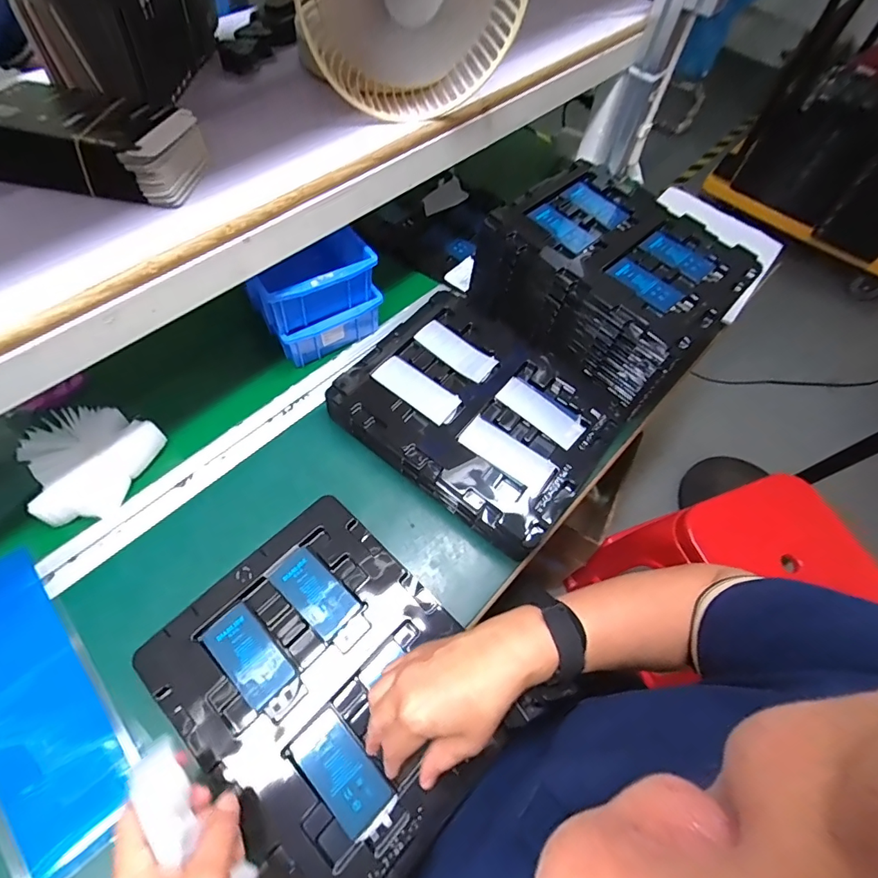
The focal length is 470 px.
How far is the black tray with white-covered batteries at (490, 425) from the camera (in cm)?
54.3
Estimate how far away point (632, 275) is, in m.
0.55
